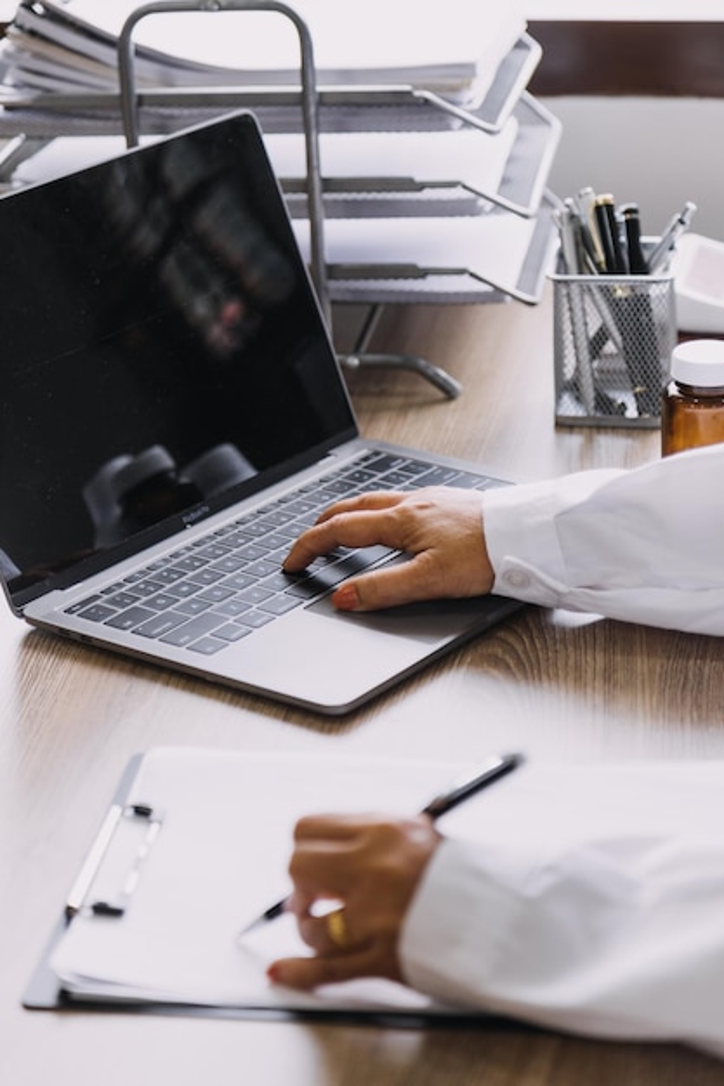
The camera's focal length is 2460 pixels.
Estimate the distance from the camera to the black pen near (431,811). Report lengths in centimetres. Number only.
103

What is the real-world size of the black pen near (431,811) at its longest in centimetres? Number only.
14

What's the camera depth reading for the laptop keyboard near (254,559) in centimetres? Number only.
135

